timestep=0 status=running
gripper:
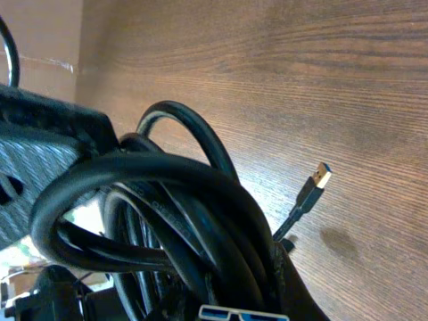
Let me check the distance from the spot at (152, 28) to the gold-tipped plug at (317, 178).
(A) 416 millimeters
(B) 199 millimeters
A
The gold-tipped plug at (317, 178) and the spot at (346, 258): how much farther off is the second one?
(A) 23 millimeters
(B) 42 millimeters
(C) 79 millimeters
B
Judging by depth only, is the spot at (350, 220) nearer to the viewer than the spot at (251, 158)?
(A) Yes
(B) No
A
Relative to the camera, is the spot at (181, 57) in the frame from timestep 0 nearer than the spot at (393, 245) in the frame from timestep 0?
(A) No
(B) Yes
A
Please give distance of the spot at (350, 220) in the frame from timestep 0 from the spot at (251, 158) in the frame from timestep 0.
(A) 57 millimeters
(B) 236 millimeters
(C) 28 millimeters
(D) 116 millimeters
D
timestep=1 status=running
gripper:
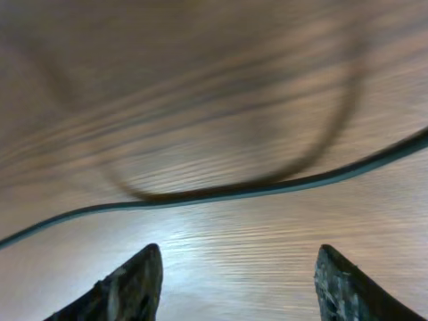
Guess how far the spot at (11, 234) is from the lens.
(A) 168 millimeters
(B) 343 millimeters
B
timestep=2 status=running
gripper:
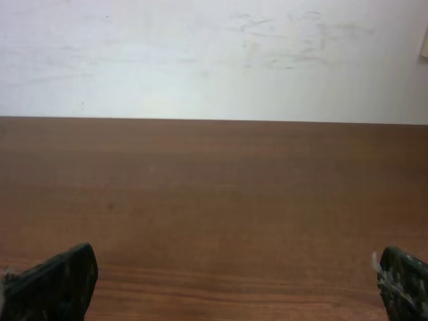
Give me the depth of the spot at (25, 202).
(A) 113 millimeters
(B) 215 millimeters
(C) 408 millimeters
C
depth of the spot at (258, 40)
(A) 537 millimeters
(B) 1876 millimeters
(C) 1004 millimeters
A
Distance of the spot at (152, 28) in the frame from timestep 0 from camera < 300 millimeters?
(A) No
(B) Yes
A
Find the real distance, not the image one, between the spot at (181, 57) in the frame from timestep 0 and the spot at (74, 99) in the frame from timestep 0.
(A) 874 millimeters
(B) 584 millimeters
B
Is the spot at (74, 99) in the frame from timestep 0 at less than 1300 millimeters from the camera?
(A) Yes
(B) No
A
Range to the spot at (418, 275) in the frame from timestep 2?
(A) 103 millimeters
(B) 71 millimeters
B
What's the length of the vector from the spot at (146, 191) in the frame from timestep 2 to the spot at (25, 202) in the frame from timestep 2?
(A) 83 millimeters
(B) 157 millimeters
B
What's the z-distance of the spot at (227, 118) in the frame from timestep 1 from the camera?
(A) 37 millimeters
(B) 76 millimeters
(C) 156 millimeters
C
